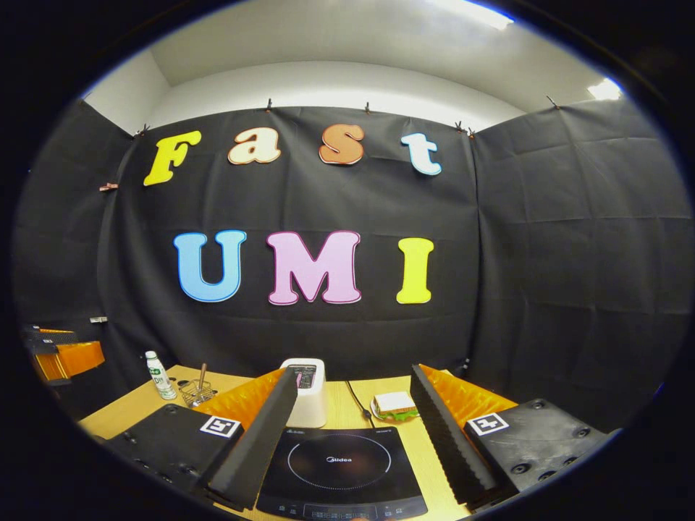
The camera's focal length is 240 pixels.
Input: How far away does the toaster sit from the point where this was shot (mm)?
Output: Approx. 464 mm.
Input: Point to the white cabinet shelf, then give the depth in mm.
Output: The camera can't see the white cabinet shelf from here.
